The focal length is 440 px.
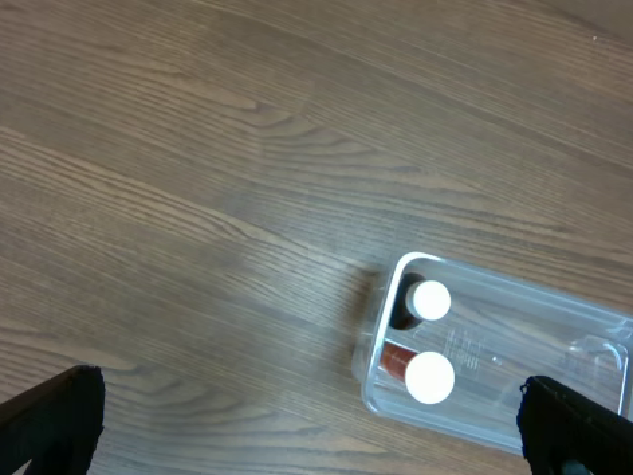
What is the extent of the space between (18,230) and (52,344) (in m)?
0.111

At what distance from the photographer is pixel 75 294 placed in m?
0.399

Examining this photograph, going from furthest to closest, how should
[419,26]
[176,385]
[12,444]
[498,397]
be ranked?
[419,26], [498,397], [176,385], [12,444]

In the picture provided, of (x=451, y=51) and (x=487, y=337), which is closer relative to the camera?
(x=487, y=337)

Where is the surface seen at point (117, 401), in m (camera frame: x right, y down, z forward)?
(-0.181, 0.150, 0.391)

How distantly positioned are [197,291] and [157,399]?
0.104 metres

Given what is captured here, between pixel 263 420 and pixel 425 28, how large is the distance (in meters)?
0.452

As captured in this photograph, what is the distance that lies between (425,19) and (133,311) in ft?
1.454

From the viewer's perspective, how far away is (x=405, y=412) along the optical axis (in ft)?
1.360

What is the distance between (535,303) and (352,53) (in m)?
0.318

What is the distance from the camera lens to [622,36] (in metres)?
0.523

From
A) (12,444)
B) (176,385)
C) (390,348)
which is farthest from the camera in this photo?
(176,385)

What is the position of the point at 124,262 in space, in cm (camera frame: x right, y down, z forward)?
(-18.2, 2.4, 40.9)

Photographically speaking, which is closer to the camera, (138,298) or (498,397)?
(138,298)

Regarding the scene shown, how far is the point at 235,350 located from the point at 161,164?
0.196 meters

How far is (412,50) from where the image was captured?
19.15 inches

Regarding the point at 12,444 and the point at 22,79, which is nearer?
the point at 12,444

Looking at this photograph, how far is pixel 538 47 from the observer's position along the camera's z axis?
0.511 meters

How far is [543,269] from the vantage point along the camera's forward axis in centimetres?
47.3

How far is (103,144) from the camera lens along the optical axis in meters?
0.422

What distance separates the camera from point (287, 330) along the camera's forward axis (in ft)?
1.389

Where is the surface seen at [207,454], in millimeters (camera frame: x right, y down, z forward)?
(-101, 199, 397)

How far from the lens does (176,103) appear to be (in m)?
0.438
